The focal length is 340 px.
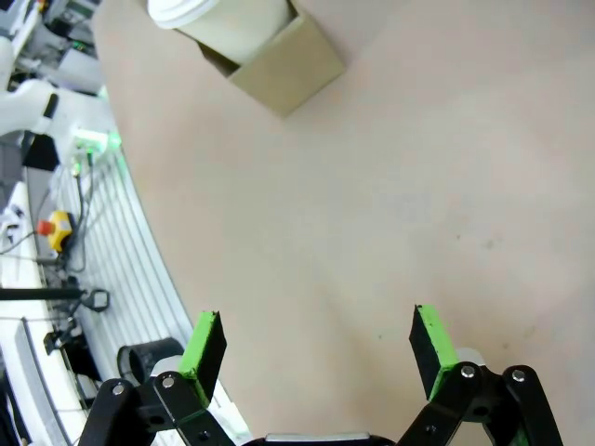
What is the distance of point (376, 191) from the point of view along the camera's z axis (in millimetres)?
281

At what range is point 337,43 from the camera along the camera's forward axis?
308 millimetres

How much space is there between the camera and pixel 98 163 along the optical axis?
27.65 inches

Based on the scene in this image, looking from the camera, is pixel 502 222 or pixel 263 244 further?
pixel 263 244

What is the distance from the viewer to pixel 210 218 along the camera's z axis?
0.360m

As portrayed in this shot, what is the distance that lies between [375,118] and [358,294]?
0.156 metres

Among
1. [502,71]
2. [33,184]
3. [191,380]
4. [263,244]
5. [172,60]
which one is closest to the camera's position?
[191,380]

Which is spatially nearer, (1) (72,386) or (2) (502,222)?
(2) (502,222)

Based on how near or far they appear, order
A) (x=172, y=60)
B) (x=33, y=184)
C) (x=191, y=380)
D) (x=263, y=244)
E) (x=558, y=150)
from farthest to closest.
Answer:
1. (x=33, y=184)
2. (x=172, y=60)
3. (x=263, y=244)
4. (x=558, y=150)
5. (x=191, y=380)

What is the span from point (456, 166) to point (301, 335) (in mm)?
201

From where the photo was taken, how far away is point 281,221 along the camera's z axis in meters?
0.320

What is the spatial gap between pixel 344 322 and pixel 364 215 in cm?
9.5

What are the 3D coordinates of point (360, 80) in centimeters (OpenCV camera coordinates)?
(5.9, -14.3, 29.4)

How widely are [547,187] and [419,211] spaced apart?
111 mm

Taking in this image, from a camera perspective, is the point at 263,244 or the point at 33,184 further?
the point at 33,184

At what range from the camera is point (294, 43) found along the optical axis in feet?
0.807

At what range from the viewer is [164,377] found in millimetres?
93

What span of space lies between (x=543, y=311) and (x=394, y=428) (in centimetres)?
16.0

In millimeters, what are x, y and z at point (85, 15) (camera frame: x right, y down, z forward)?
(-1438, -1464, 1608)

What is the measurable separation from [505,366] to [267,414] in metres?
0.231

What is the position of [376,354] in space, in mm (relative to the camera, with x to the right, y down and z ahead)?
(67, 104, 269)

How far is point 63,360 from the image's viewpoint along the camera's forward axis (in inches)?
24.48

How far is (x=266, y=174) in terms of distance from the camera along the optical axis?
1.089 ft
